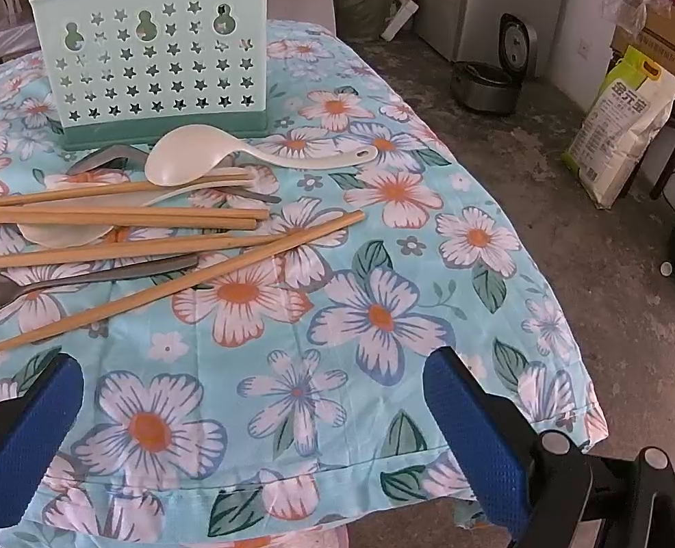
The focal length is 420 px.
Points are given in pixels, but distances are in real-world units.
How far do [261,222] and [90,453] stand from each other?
0.174m

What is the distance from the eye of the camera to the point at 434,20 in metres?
1.931

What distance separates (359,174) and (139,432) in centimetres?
23.3

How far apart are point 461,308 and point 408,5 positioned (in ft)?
7.446

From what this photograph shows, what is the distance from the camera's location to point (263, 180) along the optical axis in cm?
29.4

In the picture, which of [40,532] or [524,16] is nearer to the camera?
[40,532]

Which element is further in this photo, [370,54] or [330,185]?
[370,54]

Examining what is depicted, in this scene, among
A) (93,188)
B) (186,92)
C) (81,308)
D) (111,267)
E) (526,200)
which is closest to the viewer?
(81,308)

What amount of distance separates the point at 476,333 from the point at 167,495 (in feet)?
0.571

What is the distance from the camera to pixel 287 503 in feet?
0.523

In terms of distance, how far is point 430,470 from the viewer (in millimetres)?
179

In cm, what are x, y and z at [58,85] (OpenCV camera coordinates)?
(-22.0, -15.3, 26.1)

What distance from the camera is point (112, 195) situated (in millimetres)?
256

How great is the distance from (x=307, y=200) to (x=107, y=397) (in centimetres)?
18.0

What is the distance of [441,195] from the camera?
308mm

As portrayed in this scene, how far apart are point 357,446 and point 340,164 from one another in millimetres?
212

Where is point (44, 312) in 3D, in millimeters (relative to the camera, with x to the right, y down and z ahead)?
(-159, 25, 191)

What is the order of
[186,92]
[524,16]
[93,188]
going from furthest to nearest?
[524,16], [186,92], [93,188]

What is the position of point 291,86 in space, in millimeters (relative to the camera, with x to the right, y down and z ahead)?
(-40, -185, 388)

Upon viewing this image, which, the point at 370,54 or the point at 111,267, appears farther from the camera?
the point at 370,54

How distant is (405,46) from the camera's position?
2042 mm

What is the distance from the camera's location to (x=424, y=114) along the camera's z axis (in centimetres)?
150.3

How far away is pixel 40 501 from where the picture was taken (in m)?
0.128
